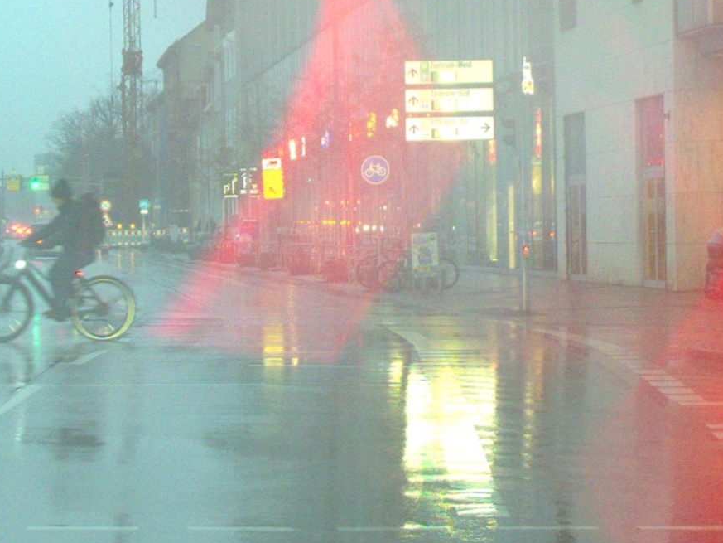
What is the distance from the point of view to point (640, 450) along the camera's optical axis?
56.6 m

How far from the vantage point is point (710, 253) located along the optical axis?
51.3 m

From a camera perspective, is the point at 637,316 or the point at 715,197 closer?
the point at 715,197

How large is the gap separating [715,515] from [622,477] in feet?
20.6

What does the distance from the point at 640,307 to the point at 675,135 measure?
345cm

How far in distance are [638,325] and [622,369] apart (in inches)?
37.5

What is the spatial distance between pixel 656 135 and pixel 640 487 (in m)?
7.06

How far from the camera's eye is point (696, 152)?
2033 inches

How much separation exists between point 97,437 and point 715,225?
2239 centimetres

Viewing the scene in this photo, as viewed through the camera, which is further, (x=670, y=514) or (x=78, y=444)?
(x=670, y=514)

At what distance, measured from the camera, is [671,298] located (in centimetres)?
5676

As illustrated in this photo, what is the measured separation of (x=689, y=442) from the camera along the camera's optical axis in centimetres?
5663

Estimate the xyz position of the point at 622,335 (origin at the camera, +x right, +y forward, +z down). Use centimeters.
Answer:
(518, 5686, 125)

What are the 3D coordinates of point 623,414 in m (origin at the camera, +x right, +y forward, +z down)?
(5.19, 56.79, 2.83)

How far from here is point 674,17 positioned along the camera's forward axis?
53079 mm

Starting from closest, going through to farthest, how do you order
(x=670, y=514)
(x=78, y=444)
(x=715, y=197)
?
(x=78, y=444) < (x=715, y=197) < (x=670, y=514)

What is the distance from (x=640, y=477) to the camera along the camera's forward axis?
56.7 meters

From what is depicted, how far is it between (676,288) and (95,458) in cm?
2728

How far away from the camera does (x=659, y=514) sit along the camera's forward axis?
54.3 metres

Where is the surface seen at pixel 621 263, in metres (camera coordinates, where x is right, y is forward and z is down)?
(5.33, 58.64, -0.18)

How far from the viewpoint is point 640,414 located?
5670cm

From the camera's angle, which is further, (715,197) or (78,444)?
(715,197)

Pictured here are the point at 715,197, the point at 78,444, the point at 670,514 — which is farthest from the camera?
the point at 670,514
